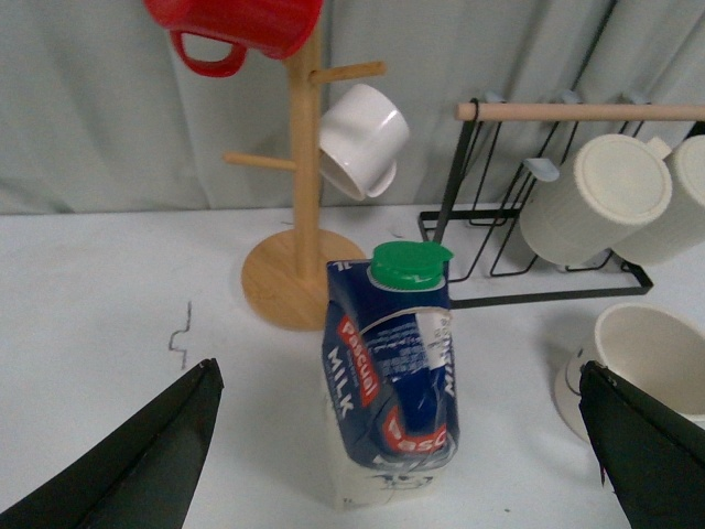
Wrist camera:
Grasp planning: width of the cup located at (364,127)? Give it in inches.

3.2 inches or so.

